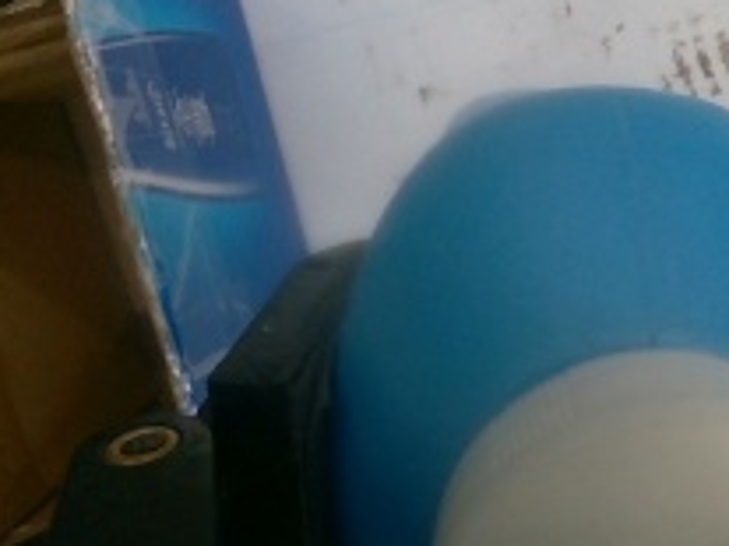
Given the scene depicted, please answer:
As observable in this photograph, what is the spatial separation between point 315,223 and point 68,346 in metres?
0.119

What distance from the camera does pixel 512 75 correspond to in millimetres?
358

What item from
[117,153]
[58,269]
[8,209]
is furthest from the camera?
[58,269]

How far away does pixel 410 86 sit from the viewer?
0.367m

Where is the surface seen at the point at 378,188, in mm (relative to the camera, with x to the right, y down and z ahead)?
(8, -41, 378)

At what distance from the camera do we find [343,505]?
0.085 m

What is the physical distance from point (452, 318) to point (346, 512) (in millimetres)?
25

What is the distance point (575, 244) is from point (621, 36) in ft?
1.022

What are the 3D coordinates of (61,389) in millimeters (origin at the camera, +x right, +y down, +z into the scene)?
(-119, 47, 338)

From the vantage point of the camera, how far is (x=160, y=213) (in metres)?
0.236

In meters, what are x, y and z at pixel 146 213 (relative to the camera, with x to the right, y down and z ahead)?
(-0.059, -0.017, 0.228)

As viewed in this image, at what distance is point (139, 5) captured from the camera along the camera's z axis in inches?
10.00

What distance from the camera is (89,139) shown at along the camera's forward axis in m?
0.390

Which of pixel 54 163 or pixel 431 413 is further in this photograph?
pixel 54 163

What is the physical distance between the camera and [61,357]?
343 mm

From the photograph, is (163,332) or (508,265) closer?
(508,265)

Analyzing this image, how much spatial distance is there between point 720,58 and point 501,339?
1.084 feet

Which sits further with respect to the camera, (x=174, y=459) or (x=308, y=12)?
(x=308, y=12)

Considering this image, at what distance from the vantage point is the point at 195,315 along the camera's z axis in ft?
0.811

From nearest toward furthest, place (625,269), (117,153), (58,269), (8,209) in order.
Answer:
1. (625,269)
2. (117,153)
3. (8,209)
4. (58,269)

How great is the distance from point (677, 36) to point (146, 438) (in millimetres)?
341

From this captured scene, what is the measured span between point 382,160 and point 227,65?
8.7 cm

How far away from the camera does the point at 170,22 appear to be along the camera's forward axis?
0.908ft
